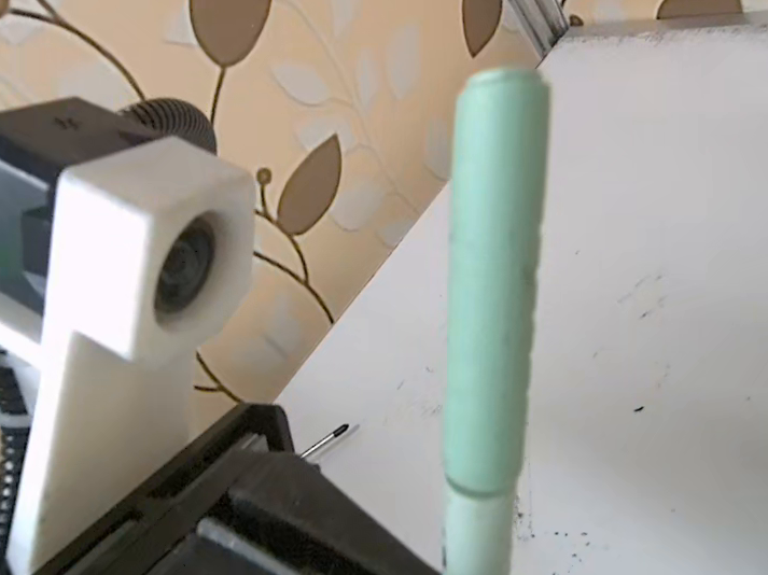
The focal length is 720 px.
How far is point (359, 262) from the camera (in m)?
0.843
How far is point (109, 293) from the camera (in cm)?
12.0
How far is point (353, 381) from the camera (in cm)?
67.6
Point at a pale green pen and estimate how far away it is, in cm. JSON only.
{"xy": [502, 109], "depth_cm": 9.0}
